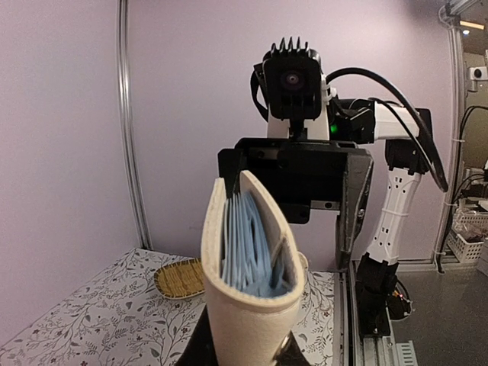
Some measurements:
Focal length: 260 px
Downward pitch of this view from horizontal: 15°
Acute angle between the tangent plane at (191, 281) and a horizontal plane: 5°
